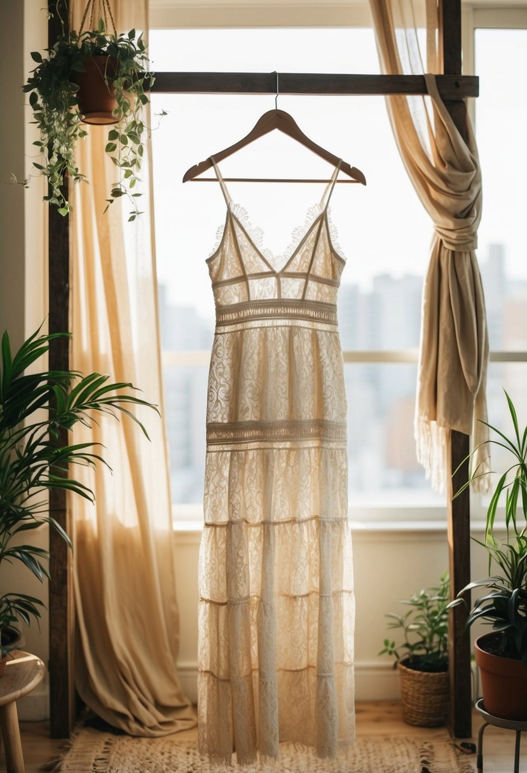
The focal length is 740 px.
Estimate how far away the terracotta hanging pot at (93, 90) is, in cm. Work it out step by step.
Endpoints: (91, 56), (98, 126)
Real size ≈ 19.8 cm
Size in the image = sqrt((98 - 91)^2 + (126 - 56)^2) = 70 px
Distance = focal length * real size / size in the image = 740 * 19.8 / 70 = 209.3 cm
